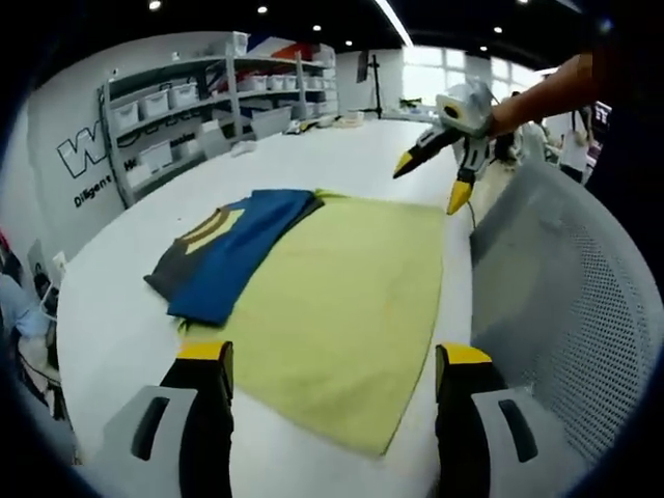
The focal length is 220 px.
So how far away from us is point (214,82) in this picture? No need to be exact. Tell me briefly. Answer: I'd say 209 centimeters.
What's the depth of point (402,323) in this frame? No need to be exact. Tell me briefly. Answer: Approximately 20 centimeters.
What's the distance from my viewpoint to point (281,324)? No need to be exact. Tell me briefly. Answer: Close to 21 centimeters.
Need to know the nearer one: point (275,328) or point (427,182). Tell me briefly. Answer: The closer one is point (275,328).
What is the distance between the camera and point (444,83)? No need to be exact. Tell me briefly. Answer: The camera is 390 centimeters from point (444,83).
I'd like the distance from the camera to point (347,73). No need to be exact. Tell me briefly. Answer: Its depth is about 442 centimeters.
